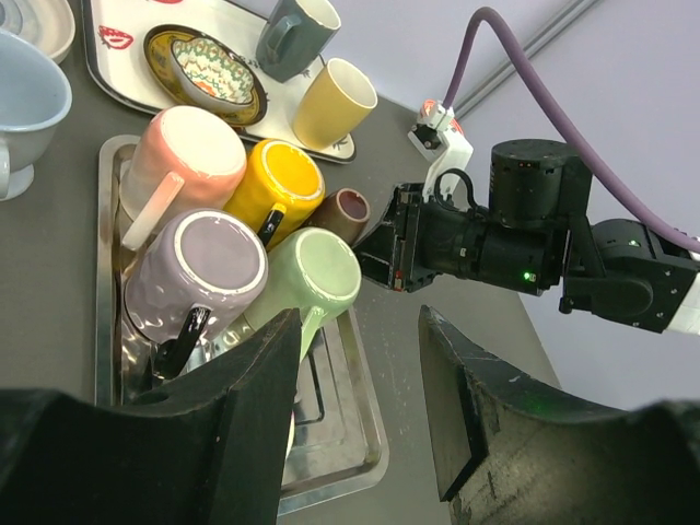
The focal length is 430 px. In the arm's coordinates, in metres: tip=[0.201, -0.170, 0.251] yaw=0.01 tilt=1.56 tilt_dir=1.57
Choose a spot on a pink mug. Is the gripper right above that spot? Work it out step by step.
Pink mug: pixel (188, 163)
Going straight down, the gripper lands at: (144, 459)
Offset right in the image: about -0.055 m (measured parallel to the ground, though from here the point appears right of the landing spot)
Offset up in the image: about 0.188 m
Image right, in the arm's axes = (cos(yaw), sin(yaw)) = (cos(0.01), sin(0.01)) = (1.000, 0.010)
Image up, in the arm's axes = (-sin(yaw), cos(yaw)) = (-0.010, 1.000)
Move = offset right * image right + offset up * image up = -0.055 * (1.000, 0.010) + 0.188 * (-0.010, 1.000) = (-0.057, 0.187) m
Target = tip + move = (0.201, -0.170) + (-0.057, 0.187) = (0.144, 0.017) m
Length of the move = sqrt((-0.057)^2 + 0.187^2) = 0.195 m
Lined up (within 0.02 m)? 0.195 >= 0.02, so no
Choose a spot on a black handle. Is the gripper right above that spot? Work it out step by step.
Black handle: pixel (173, 352)
Going straight down, the gripper lands at: (144, 459)
Offset right in the image: about -0.014 m (measured parallel to the ground, though from here the point appears right of the landing spot)
Offset up in the image: about 0.058 m
Image right, in the arm's axes = (cos(yaw), sin(yaw)) = (cos(0.01), sin(0.01)) = (1.000, 0.010)
Image up, in the arm's axes = (-sin(yaw), cos(yaw)) = (-0.010, 1.000)
Move = offset right * image right + offset up * image up = -0.014 * (1.000, 0.010) + 0.058 * (-0.010, 1.000) = (-0.015, 0.058) m
Target = tip + move = (0.201, -0.170) + (-0.015, 0.058) = (0.186, -0.112) m
Length of the move = sqrt((-0.015)^2 + 0.058^2) = 0.060 m
Lined up (within 0.02 m)? 0.060 >= 0.02, so no
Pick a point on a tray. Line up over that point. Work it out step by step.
Tray: pixel (339, 456)
Going straight down, the gripper lands at: (144, 459)
Offset right in the image: about 0.168 m
Offset up in the image: about 0.031 m
Image right, in the arm's axes = (cos(yaw), sin(yaw)) = (cos(0.01), sin(0.01)) = (1.000, 0.010)
Image up, in the arm's axes = (-sin(yaw), cos(yaw)) = (-0.010, 1.000)
Move = offset right * image right + offset up * image up = 0.168 * (1.000, 0.010) + 0.031 * (-0.010, 1.000) = (0.168, 0.033) m
Target = tip + move = (0.201, -0.170) + (0.168, 0.033) = (0.369, -0.137) m
Length of the move = sqrt(0.168^2 + 0.033^2) = 0.171 m
Lined up before moving (within 0.02 m)? 0.171 >= 0.02, so no
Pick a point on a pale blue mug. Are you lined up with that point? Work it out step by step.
Pale blue mug: pixel (35, 88)
Going straight down, the gripper lands at: (144, 459)
Offset right in the image: about -0.162 m
Offset up in the image: about 0.194 m
Image right, in the arm's axes = (cos(yaw), sin(yaw)) = (cos(0.01), sin(0.01)) = (1.000, 0.010)
Image up, in the arm's axes = (-sin(yaw), cos(yaw)) = (-0.010, 1.000)
Move = offset right * image right + offset up * image up = -0.162 * (1.000, 0.010) + 0.194 * (-0.010, 1.000) = (-0.164, 0.192) m
Target = tip + move = (0.201, -0.170) + (-0.164, 0.192) = (0.037, 0.022) m
Length of the move = sqrt((-0.164)^2 + 0.192^2) = 0.253 m
Lined up (within 0.02 m)? 0.253 >= 0.02, so no
